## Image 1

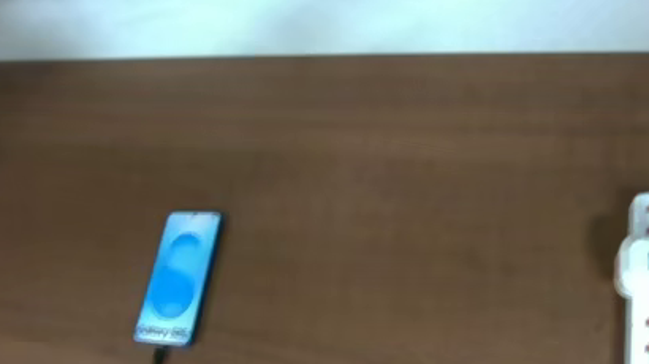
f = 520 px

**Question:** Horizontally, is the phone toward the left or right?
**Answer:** Left

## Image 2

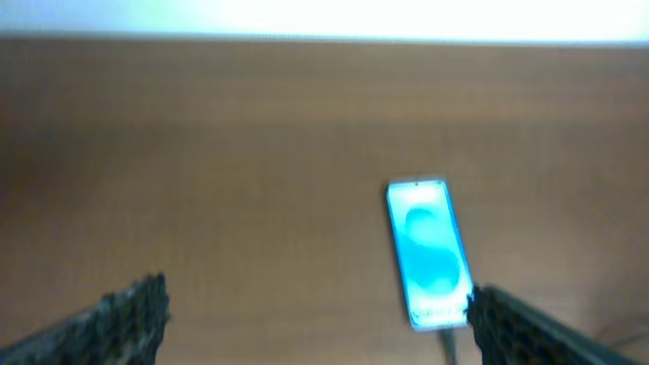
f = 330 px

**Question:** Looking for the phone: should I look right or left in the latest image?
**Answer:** Right

